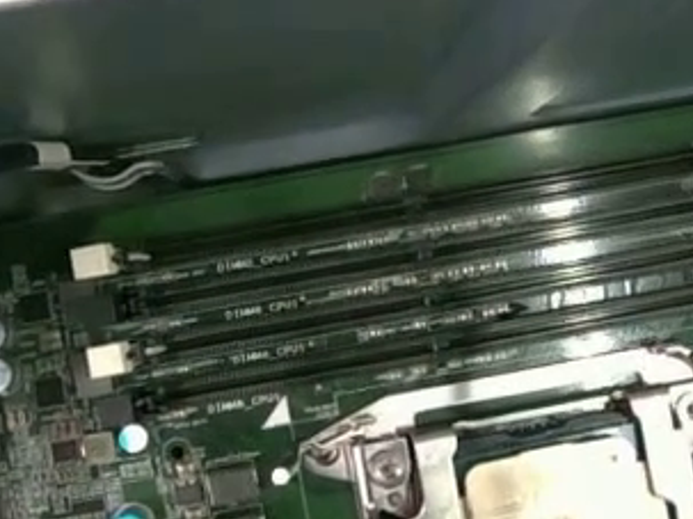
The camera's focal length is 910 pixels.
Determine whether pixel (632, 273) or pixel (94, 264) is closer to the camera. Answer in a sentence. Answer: Comparing pixel (632, 273) and pixel (94, 264), the smaller distance from the camera belongs to pixel (94, 264).
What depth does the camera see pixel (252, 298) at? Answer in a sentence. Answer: From the viewpoint of this photo, pixel (252, 298) is 19.9cm away.
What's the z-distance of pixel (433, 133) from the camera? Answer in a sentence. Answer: In this image, the depth of pixel (433, 133) is roughly 20.1cm.
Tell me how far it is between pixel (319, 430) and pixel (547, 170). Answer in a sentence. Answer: Between pixel (319, 430) and pixel (547, 170), the distance is 7.8cm.
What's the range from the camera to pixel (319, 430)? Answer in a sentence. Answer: Pixel (319, 430) lies at roughly 20.0cm from the camera.
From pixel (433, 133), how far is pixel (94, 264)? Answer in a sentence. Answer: Pixel (433, 133) and pixel (94, 264) sit about 7.8cm from each other.
